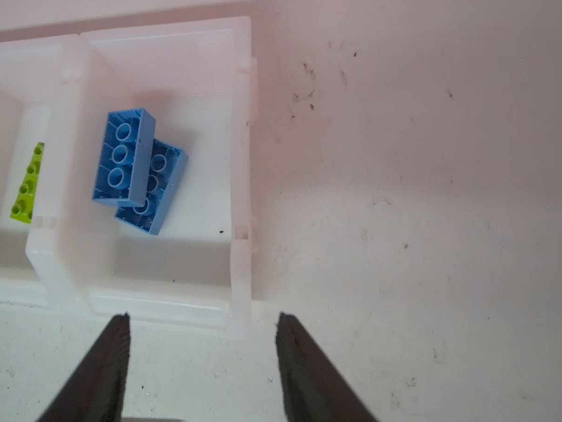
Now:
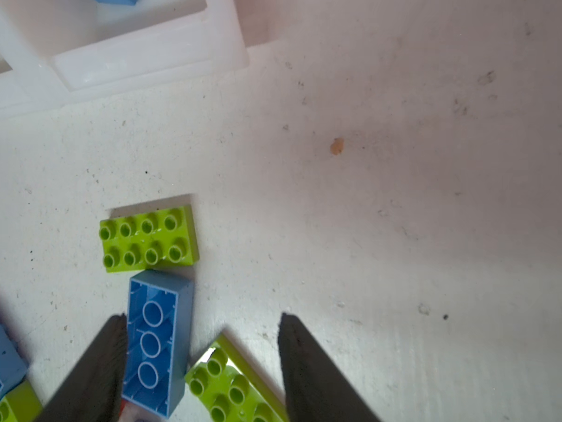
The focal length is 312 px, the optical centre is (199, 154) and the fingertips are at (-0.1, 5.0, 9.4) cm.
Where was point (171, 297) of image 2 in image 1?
out of view
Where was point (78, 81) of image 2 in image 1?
[103, 309]
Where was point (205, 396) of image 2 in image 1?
out of view
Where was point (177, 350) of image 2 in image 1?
out of view
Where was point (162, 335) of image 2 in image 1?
out of view
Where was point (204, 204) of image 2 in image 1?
out of view
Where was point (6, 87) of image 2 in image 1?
[28, 290]
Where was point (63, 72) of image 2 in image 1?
[93, 302]
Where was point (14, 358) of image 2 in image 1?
out of view
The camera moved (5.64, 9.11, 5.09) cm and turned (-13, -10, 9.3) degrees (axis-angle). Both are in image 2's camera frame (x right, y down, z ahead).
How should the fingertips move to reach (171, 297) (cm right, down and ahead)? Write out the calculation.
Same point in image 1: out of view, so can't triangulate
Depth ≈ 17.8 cm
Right of the camera ≈ -1.6 cm
Down from the camera ≈ 7.6 cm
From the fingertips = (right, down, depth) − fingertips = (-1.6, 7.6, 17.8) − (-0.1, 5.0, 9.4) = (-1.5, 2.6, 8.4) cm
Is that point where the fingertips would close? no
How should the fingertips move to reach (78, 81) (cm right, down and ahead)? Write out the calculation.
Same point in image 1: (103, 309)
Lens distortion: small, but non-square pixels can throw off triangulation
Depth ≈ 17.5 cm
Right of the camera ≈ -6.8 cm
Down from the camera ≈ -3.9 cm
From the fingertips = (right, down, depth) − fingertips = (-6.8, -3.9, 17.5) − (-0.1, 5.0, 9.4) = (-6.7, -8.9, 8.1) cm
Is that point where the fingertips would close? no
